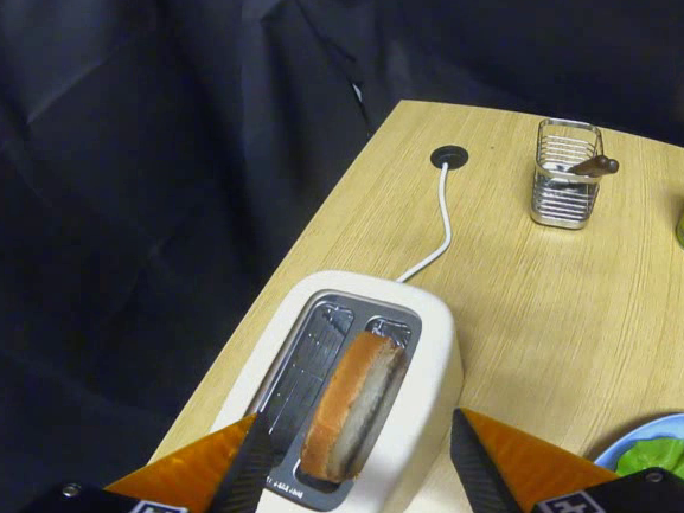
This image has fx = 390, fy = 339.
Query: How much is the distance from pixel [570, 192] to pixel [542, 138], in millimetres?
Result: 80 mm.
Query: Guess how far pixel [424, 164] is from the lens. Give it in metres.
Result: 0.548 m.
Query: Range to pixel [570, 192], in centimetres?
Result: 35.8 cm.
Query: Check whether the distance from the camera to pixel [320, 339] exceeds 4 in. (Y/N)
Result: Y.
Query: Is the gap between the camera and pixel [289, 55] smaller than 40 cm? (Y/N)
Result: N.
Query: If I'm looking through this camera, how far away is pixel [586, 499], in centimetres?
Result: 5.9 cm.
